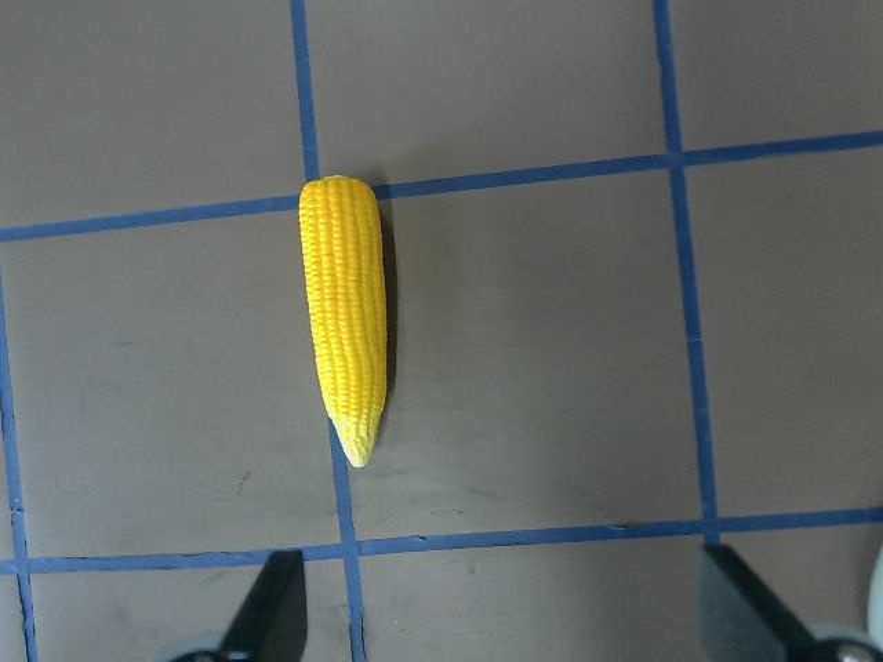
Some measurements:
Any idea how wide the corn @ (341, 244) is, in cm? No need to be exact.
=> 5
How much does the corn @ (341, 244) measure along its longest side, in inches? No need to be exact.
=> 7
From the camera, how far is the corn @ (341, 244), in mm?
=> 386
